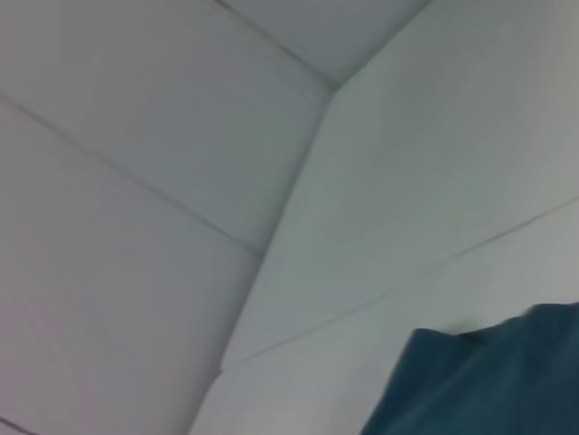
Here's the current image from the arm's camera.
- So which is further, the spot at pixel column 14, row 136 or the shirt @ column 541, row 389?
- The spot at pixel column 14, row 136.
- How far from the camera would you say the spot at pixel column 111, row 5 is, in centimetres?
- Roughly 113.0 cm.
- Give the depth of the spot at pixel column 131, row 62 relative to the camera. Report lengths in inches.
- Roughly 44.2 in.
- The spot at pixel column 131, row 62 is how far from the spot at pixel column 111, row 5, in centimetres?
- Roughly 10.0 cm.
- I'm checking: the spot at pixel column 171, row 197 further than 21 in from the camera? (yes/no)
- Yes.
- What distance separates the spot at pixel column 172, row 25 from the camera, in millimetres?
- Roughly 1171 mm.
